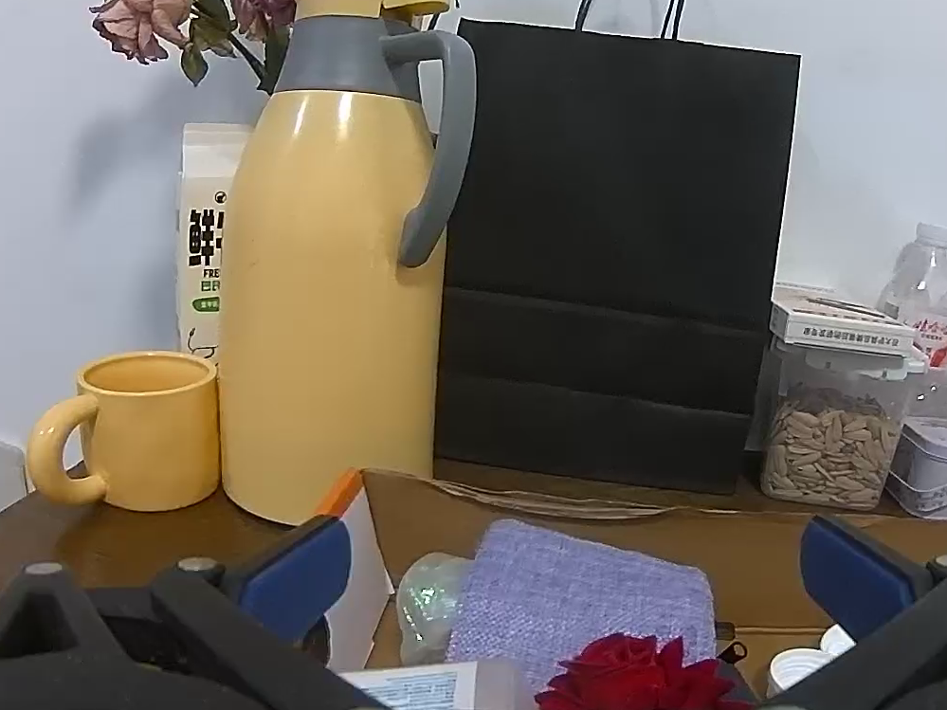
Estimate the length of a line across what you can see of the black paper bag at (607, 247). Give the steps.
Real size ≈ 32.2 cm
Opposite edges: (582, 476), (631, 37)
Size in pixels = sqrt((631 - 582)^2 + (476 - 37)^2) = 442 px
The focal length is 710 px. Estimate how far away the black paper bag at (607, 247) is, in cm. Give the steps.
Depth = focal length * real size / size in pixels = 710 * 32.2 / 442 = 51.7 cm
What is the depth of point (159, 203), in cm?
61.4
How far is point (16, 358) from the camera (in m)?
0.660
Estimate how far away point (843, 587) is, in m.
0.117
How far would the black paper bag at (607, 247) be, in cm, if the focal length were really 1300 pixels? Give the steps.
Depth = focal length * real size / size in pixels = 1300 * 32.2 / 442 = 94.7 cm
